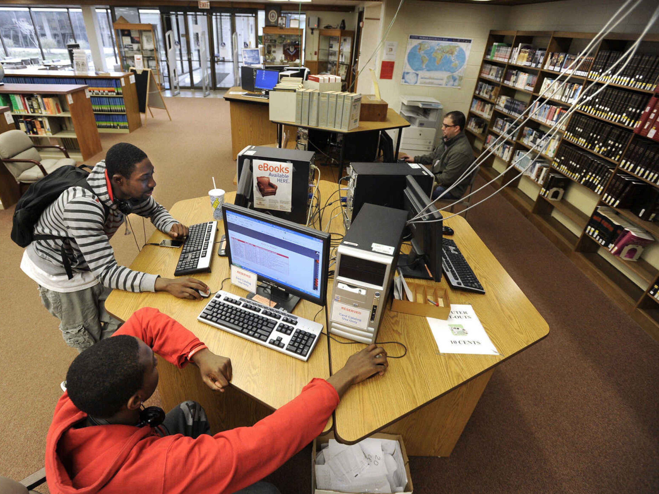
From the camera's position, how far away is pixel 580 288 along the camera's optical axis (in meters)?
3.18

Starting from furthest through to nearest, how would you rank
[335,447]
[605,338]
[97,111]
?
1. [97,111]
2. [605,338]
3. [335,447]

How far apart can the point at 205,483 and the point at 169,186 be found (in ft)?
14.0

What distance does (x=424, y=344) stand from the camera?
1.43 meters

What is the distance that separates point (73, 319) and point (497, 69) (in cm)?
602

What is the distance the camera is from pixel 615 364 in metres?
2.45

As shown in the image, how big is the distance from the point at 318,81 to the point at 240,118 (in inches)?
81.6

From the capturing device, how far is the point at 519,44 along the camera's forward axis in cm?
472

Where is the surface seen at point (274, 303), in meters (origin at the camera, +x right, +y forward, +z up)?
(-0.24, 1.51, -0.24)

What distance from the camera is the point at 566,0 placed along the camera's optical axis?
4210 millimetres

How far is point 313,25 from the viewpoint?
28.4 feet

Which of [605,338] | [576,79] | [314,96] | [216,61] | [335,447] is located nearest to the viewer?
[335,447]

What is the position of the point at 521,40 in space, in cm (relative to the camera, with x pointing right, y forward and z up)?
(267, 494, 287)

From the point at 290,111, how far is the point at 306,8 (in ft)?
22.4

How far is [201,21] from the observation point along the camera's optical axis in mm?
8829

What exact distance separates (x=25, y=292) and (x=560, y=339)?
409 cm

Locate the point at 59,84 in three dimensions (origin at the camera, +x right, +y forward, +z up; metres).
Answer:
(-4.21, 5.49, 2.53)

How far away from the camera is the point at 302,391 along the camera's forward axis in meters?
1.14

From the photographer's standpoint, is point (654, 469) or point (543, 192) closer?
point (654, 469)

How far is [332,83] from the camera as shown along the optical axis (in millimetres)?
3680

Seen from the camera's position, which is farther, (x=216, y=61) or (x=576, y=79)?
(x=216, y=61)

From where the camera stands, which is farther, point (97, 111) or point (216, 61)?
point (216, 61)

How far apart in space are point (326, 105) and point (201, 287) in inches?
95.1
